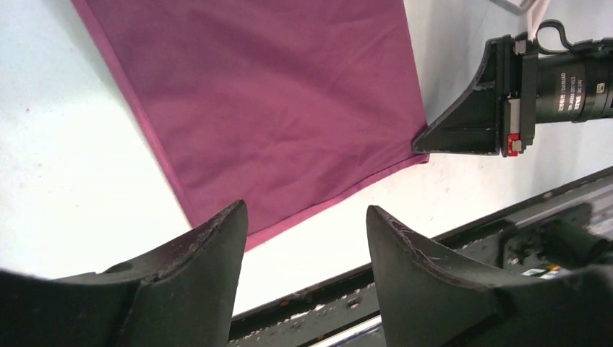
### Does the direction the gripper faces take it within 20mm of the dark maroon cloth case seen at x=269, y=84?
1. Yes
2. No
2.

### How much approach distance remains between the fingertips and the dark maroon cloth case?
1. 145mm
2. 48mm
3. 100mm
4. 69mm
1.

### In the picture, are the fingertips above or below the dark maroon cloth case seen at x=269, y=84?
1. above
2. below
2.

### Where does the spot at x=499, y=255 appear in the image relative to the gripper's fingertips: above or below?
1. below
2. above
1.

